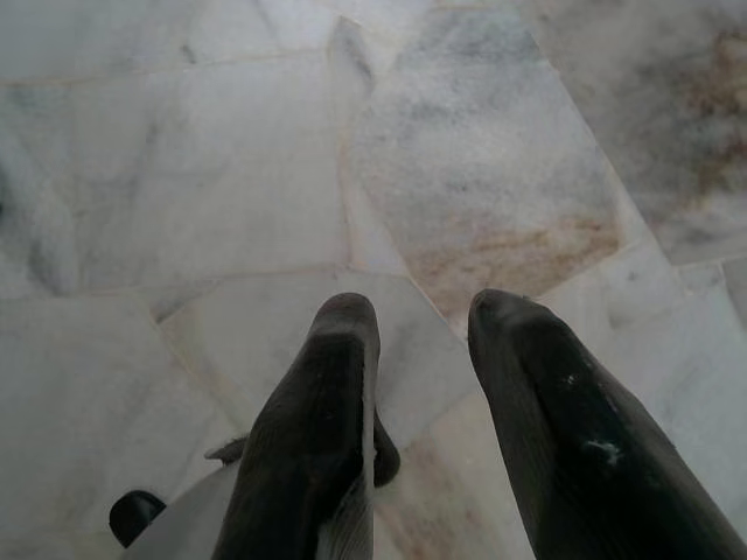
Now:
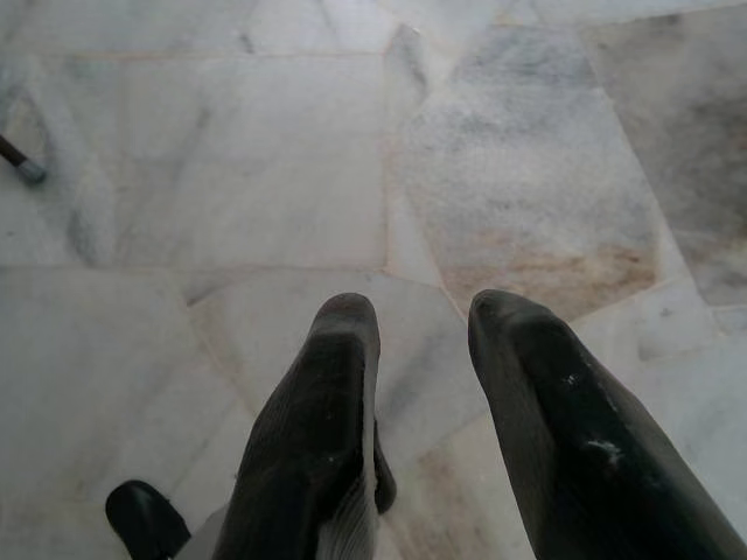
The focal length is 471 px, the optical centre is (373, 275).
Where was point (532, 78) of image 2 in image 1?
[477, 58]
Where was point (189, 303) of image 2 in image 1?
[158, 320]
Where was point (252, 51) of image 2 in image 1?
[195, 61]
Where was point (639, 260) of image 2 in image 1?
[600, 228]
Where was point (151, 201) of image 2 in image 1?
[109, 222]
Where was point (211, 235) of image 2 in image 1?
[174, 249]
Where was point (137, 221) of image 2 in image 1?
[98, 244]
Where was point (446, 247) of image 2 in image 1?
[408, 236]
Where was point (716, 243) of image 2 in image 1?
[674, 202]
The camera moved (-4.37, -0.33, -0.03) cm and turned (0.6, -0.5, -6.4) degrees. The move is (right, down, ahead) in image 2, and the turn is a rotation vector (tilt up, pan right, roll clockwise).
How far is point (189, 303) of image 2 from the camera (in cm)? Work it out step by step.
In image 1: (158, 320)
Lens distortion: small
Without the rotation = (158, 320) rotated by (-0.6, 0.5, 6.4) degrees = (159, 301)
Parallax in x = 159 - 189 = -30 px
Pixels from centre = 159 - 373 = -214 px
Depth = (focal length × move right - pixels from centre × move ahead) / parallax = (471 × (-4.37) - (-214) × (-0.03)) / (-30) = (-2058.27 - 6.42) / (-30) = -2064.69 / (-30) = 68.8 cm
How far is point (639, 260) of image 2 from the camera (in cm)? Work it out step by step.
In image 1: (600, 228)
Lens distortion: small
Without the rotation = (600, 228) rotated by (-0.6, 0.5, 6.4) degrees = (608, 259)
Parallax in x = 608 - 639 = -31 px
Pixels from centre = 608 - 373 = 235 px
Depth = (focal length × move right - pixels from centre × move ahead) / parallax = (471 × (-4.37) - 235 × (-0.03)) / (-31) = (-2058.27 - (-7.05)) / (-31) = -2051.22 / (-31) = 66.2 cm
